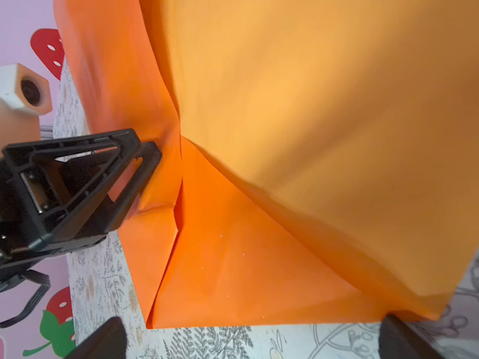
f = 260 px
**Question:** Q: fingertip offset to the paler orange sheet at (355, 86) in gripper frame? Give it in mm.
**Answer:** right by 41 millimeters, then up by 73 millimeters, then forward by 44 millimeters

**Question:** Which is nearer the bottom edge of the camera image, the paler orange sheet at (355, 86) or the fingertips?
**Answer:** the fingertips

